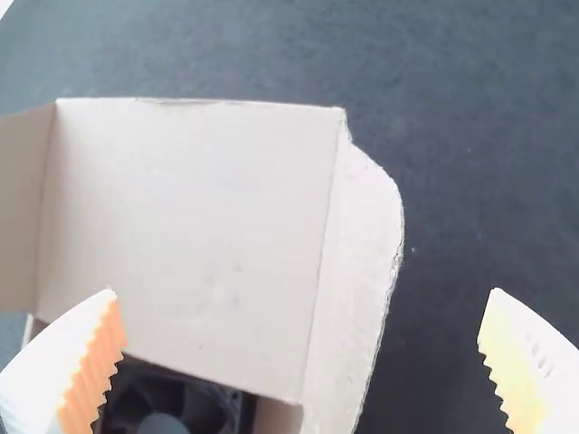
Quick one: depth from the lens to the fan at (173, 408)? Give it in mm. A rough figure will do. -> ~275 millimetres
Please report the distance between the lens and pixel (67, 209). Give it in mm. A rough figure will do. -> ~238 millimetres
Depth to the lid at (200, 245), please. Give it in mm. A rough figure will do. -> ~217 millimetres
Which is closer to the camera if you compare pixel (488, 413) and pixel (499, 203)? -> pixel (488, 413)
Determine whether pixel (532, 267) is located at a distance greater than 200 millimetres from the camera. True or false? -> true
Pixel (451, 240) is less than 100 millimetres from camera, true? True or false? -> false
